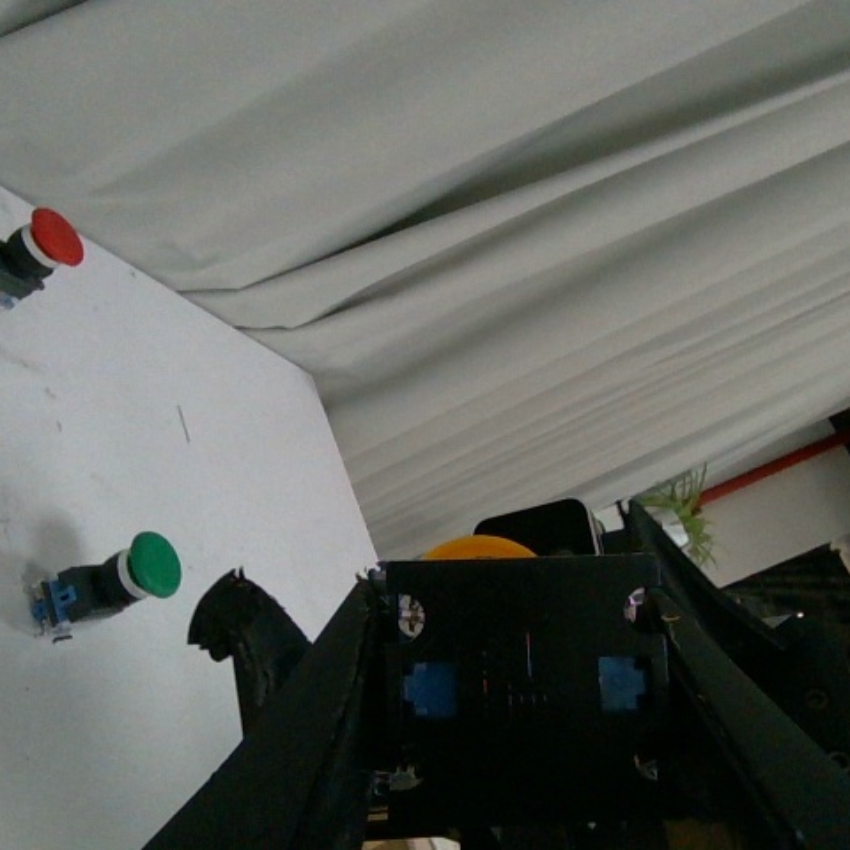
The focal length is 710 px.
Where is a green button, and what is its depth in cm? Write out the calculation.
Location: (156, 567)
Edge pixels: (132, 542), (177, 587)
Span in pixels = √((177 − 132)² + (587 − 542)²) = 64 px
True span ≈ 3.5 cm
Distance = focal length × true span / span in pixels = 710 × 3.5 / 64 = 38.8 cm
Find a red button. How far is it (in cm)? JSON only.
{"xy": [54, 231], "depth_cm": 42.7}
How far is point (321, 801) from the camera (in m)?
0.063
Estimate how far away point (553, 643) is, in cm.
8.4
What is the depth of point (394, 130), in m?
0.587
